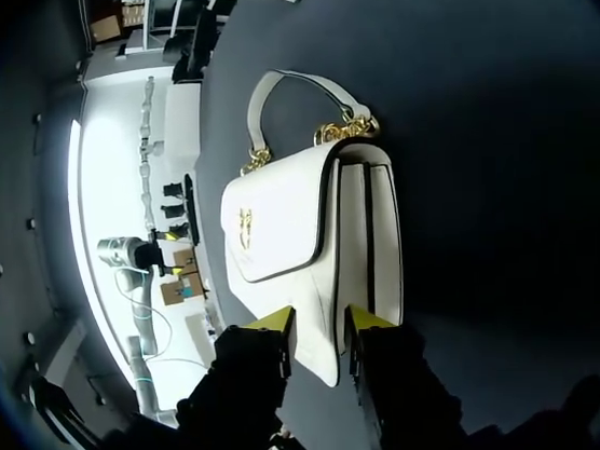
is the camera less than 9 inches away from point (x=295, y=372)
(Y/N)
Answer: N
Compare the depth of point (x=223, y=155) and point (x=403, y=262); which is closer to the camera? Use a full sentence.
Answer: Out of point (x=223, y=155) and point (x=403, y=262), closest to the camera is point (x=403, y=262).
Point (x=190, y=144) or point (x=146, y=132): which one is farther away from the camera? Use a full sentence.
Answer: Of point (x=190, y=144) and point (x=146, y=132), the one farther from the camera is point (x=146, y=132).
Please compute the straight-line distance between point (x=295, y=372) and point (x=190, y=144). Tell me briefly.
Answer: From point (x=295, y=372) to point (x=190, y=144) it is 31.5 inches.
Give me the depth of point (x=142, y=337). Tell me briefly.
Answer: Measured from the camera, point (x=142, y=337) is 29.2 inches away.
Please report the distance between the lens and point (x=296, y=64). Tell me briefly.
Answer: Judging by eye, point (x=296, y=64) is 7.2 inches from the camera.
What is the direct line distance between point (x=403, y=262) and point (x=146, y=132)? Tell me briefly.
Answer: The Euclidean distance from point (x=403, y=262) to point (x=146, y=132) measures 102.7 inches.
